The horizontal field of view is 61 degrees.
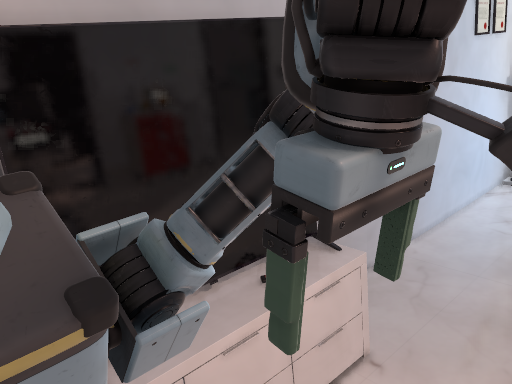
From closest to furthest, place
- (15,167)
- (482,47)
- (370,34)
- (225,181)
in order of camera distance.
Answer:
(370,34), (225,181), (15,167), (482,47)

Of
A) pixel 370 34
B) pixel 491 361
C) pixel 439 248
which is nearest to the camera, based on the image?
pixel 370 34

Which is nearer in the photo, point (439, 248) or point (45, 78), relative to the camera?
point (45, 78)

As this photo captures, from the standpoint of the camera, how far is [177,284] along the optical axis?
0.553 metres

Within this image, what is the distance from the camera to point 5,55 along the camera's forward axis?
118.3cm

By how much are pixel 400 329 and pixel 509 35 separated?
312.6 cm

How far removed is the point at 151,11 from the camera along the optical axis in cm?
167.5

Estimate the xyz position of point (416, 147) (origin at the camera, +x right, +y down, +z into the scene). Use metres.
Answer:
(0.098, -0.027, 0.267)

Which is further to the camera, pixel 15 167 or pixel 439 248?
pixel 439 248

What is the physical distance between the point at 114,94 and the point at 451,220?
10.094 feet

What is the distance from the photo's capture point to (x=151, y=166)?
151.1cm

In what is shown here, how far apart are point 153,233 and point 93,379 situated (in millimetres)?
180

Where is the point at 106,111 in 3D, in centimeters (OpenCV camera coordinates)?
(-47.1, -25.4, 138.2)

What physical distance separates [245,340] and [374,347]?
3.044 feet

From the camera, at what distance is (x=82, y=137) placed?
1.347 meters

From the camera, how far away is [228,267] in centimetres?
180.4

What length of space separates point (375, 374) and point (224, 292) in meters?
0.828

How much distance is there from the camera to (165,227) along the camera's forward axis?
0.577 m

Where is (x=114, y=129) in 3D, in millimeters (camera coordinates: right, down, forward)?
(-454, -201, 1407)

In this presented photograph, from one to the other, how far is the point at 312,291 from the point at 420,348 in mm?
774

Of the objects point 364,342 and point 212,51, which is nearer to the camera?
point 212,51

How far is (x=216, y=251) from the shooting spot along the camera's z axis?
1.822ft

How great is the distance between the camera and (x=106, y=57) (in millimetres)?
1356
